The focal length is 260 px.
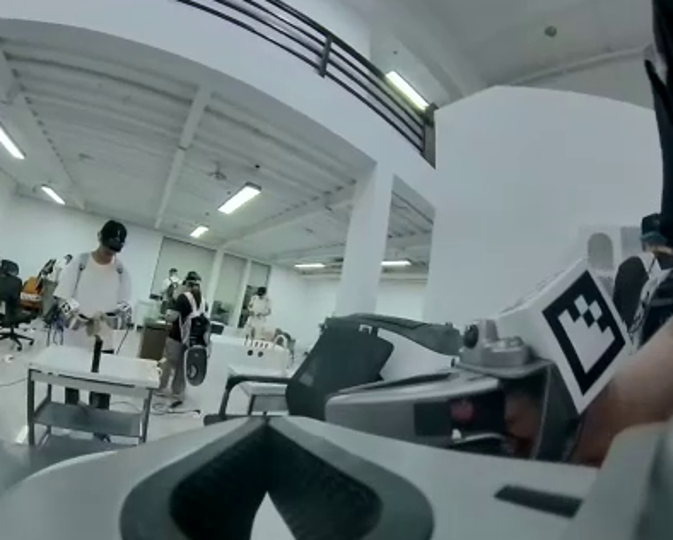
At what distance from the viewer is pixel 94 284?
1199 millimetres

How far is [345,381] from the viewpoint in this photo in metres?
1.014

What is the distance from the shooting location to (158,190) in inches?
140.69

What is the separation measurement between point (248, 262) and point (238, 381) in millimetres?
3972

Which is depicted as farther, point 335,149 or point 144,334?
point 144,334

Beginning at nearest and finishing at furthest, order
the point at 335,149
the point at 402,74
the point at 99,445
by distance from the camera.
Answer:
the point at 99,445, the point at 335,149, the point at 402,74

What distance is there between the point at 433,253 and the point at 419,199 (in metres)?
0.558

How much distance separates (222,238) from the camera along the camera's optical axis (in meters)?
4.622

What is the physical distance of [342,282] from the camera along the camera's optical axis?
211.6 centimetres

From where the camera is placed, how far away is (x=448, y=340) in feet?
3.801

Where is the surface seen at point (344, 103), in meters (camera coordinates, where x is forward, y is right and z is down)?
(1.954, 0.113, -1.335)

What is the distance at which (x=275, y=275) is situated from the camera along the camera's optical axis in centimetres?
483.4

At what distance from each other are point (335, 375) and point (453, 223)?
2.099m

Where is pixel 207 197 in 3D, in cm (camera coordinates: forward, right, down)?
(380.1, -203.9, -123.9)

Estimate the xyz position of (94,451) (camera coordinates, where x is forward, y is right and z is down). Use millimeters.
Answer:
(882, -1399, 1109)

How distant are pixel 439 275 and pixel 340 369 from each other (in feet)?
5.843

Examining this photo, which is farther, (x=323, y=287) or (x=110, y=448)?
(x=323, y=287)

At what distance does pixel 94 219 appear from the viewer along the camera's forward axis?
3647 millimetres

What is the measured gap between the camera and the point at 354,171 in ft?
9.000

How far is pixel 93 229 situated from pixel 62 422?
4.667 m

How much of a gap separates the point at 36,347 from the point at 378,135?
4682mm

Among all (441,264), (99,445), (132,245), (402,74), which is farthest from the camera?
(132,245)
